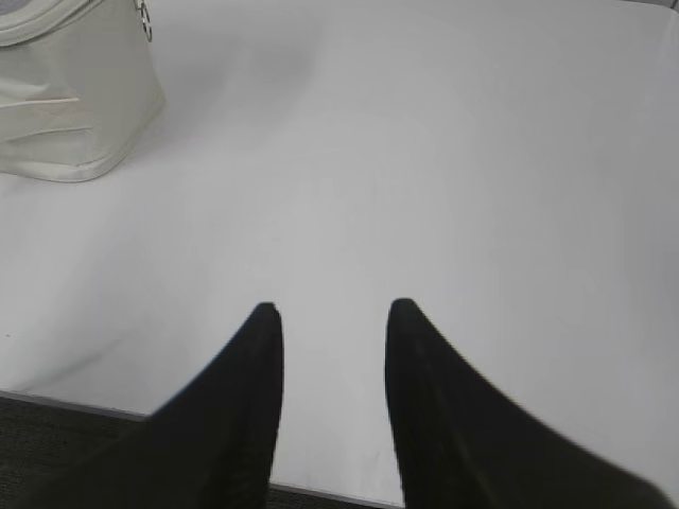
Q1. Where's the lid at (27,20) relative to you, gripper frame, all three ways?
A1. 17.1 centimeters to the left; 6.1 centimeters up; 22.6 centimeters forward

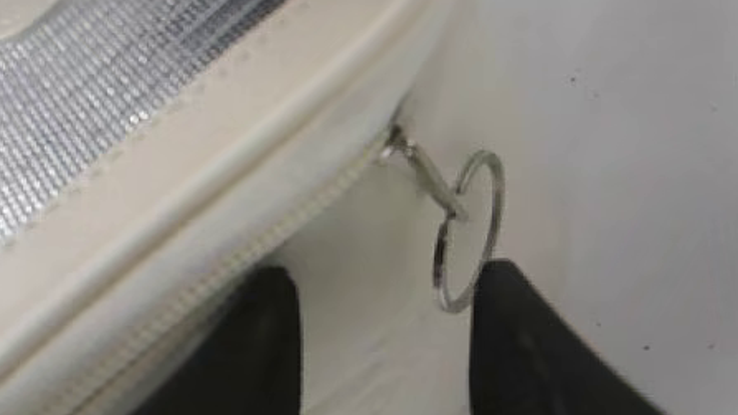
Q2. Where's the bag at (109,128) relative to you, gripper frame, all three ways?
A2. 3.6 centimeters to the left; 3.3 centimeters up; 0.0 centimeters back

